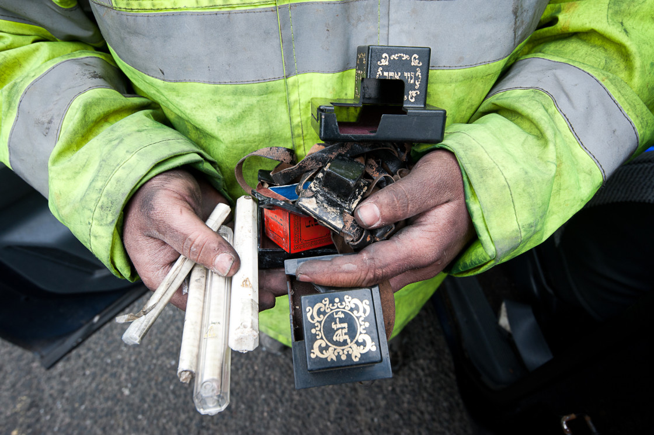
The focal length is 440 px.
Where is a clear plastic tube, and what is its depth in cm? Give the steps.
Location: (214, 344)
Endpoints: (210, 414), (223, 226)
Size in the image = sqrt((223 - 210)^2 + (414 - 226)^2) = 188 px
Actual size: about 15.5 cm
Distance = focal length * actual size / size in the image = 440 * 15.5 / 188 = 36.3 cm
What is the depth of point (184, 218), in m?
0.405
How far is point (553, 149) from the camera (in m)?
0.417
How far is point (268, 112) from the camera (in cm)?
45.8
